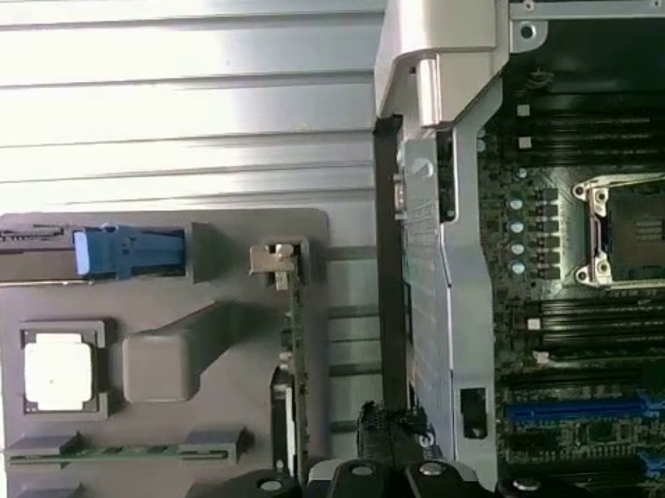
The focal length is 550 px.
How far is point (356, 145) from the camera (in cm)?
37.2
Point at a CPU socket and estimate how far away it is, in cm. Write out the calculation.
Pixel: (648, 219)
Opposite edges: (643, 173), (648, 286)
Apparent span = √((648 − 643)² + (286 − 173)²) = 113 px
Actual span ≈ 7.5 cm
Distance = focal length × actual span / apparent span = 550 × 7.5 / 113 = 36.5 cm
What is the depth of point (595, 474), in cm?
36.6
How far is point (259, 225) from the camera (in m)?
0.368
